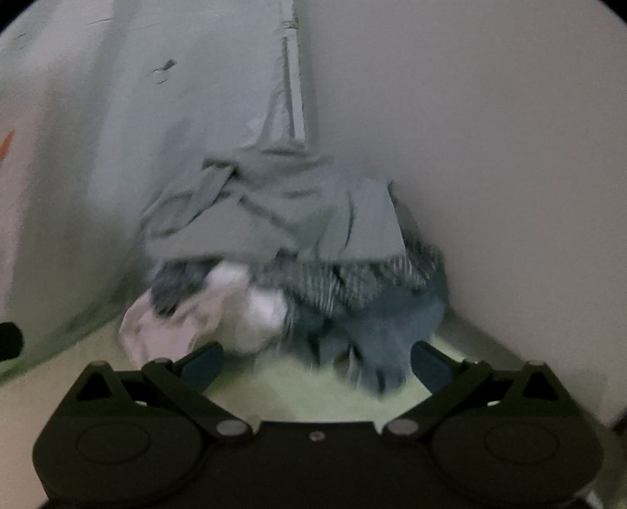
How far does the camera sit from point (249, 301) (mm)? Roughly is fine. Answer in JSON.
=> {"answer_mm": 294}
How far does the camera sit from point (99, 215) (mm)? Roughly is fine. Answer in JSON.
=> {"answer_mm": 394}
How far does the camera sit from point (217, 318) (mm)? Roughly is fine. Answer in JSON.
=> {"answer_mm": 322}
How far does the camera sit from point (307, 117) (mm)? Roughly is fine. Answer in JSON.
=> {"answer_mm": 520}
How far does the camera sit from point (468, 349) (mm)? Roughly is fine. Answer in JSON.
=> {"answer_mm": 361}
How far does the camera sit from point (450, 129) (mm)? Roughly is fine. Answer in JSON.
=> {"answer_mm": 306}
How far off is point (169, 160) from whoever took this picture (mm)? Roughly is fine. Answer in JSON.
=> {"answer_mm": 432}
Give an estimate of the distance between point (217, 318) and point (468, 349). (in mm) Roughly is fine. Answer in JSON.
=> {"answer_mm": 329}
